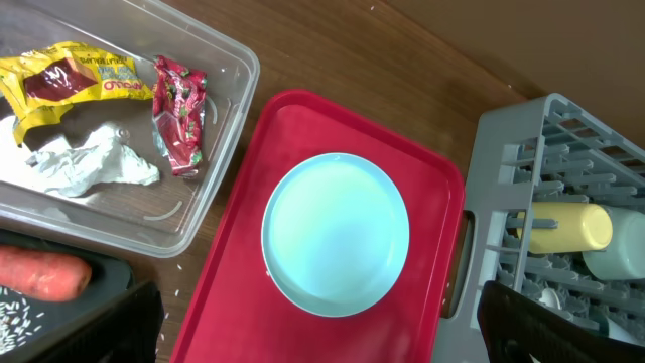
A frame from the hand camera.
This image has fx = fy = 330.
how long is the red wrapper at pixel [179, 87] actually, not in the image
Options: 7.4 cm | 16.3 cm | 10.9 cm
10.9 cm
How wide is the red wrapper at pixel [179, 87], so I know how far to open the claw?
Options: 4.6 cm | 16.4 cm | 10.7 cm | 7.0 cm
4.6 cm
Say the depth of the red wrapper at pixel [179, 87].
Options: 15.6 cm | 69.1 cm | 32.9 cm
32.9 cm
